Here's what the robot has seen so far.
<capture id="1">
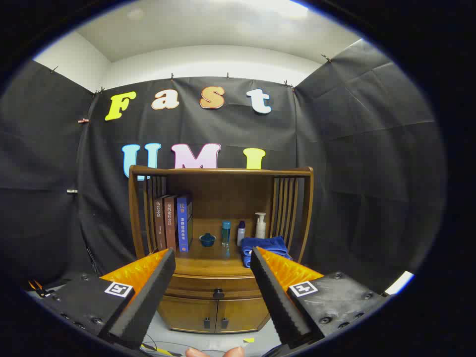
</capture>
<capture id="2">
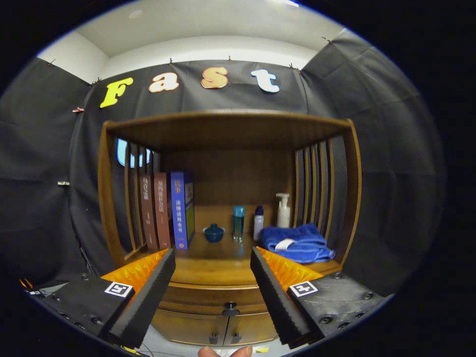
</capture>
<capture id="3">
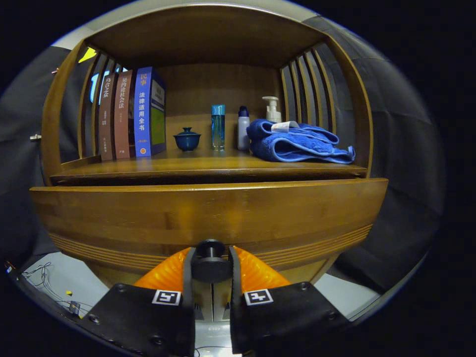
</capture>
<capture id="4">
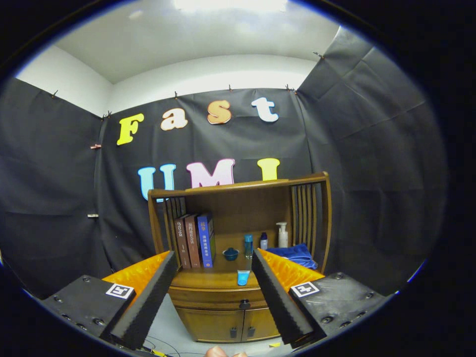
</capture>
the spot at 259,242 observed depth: 82.5 cm
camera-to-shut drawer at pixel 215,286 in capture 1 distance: 42.8 cm
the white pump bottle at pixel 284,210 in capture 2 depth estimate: 58.4 cm
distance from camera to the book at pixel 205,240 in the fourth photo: 64.5 cm
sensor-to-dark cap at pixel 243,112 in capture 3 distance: 44.8 cm
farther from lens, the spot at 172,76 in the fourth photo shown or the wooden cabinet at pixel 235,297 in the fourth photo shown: The spot at 172,76 in the fourth photo shown
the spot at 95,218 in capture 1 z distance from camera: 96.3 cm
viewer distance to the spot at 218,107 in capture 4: 125.9 cm
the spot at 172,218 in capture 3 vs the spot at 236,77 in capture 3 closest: The spot at 172,218 in capture 3
